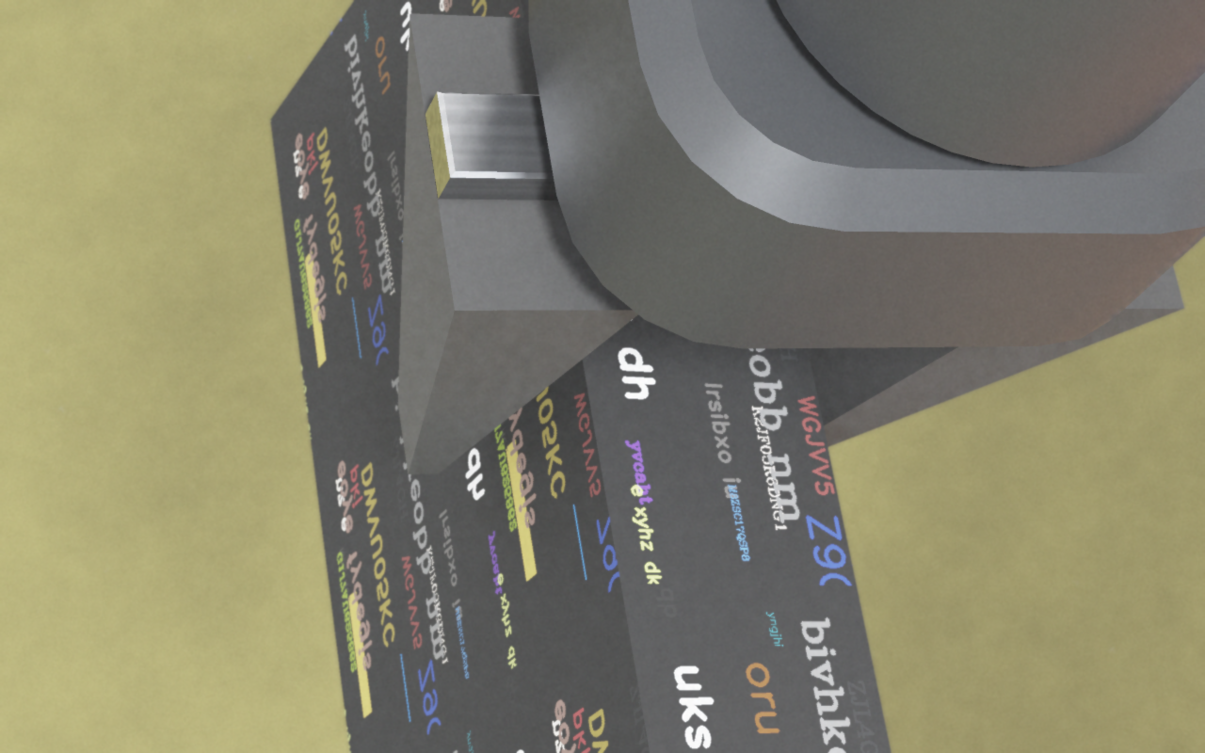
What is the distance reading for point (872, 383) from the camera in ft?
1.169

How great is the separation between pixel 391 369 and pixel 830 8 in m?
0.167

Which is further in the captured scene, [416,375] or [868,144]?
[416,375]

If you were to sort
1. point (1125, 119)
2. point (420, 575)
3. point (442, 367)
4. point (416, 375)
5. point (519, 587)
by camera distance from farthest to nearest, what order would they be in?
point (420, 575) > point (519, 587) > point (416, 375) > point (442, 367) > point (1125, 119)

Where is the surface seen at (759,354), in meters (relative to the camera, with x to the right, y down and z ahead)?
(0.022, -0.003, 0.371)

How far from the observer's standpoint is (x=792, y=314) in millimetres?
284

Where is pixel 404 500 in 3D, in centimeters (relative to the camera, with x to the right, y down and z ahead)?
(-3.0, 1.9, 40.6)

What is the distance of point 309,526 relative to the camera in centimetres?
169.3

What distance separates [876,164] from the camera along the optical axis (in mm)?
266

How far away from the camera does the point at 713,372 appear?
14.40 inches

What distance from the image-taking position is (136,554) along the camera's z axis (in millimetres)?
1680

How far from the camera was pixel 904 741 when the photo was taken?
5.216 ft

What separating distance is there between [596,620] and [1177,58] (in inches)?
5.02

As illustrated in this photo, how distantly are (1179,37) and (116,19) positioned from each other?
5.948 feet

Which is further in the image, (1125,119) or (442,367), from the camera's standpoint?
(442,367)

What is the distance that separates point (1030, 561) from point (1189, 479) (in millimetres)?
127

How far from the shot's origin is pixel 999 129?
0.857 ft

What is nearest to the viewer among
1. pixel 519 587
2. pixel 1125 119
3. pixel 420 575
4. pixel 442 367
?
pixel 1125 119

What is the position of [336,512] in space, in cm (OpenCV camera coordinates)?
(-4.3, 2.2, 43.0)

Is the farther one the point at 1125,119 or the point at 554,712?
the point at 554,712

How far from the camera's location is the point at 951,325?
11.56 inches

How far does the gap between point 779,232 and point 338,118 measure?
18.3 centimetres

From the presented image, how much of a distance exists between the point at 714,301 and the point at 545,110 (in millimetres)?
31
